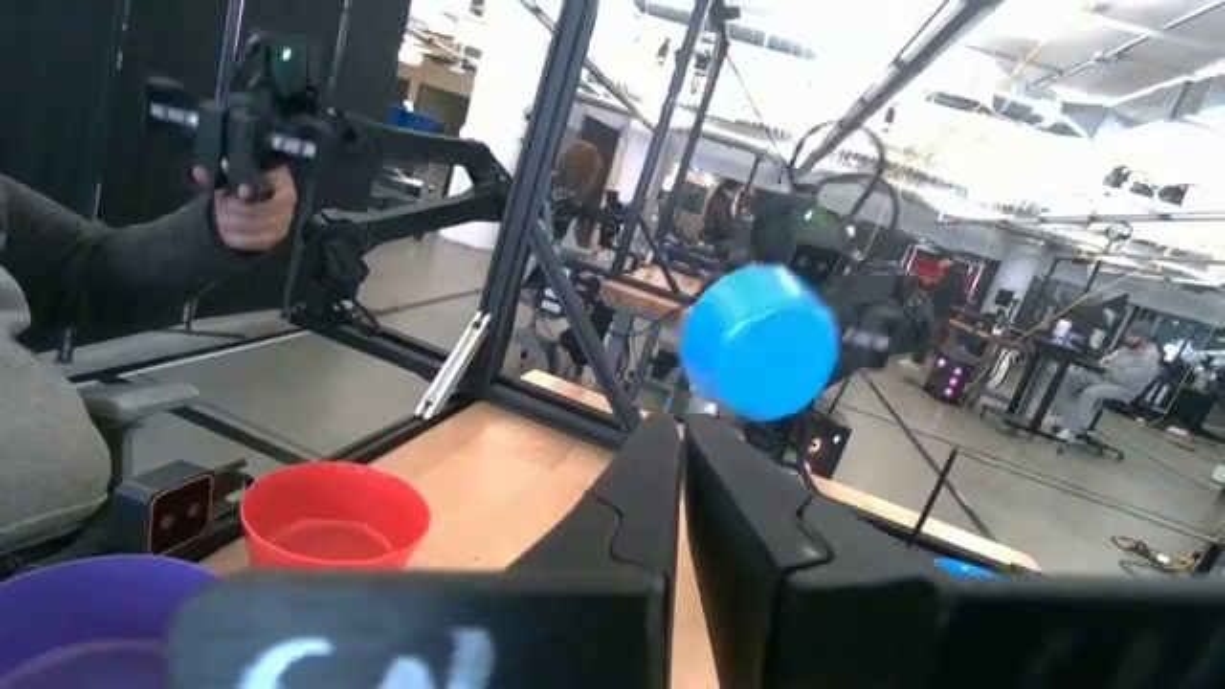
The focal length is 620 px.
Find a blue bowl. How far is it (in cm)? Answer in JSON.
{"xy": [758, 337], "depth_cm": 50.8}
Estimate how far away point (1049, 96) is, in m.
4.113
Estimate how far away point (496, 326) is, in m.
0.818
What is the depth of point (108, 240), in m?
0.558
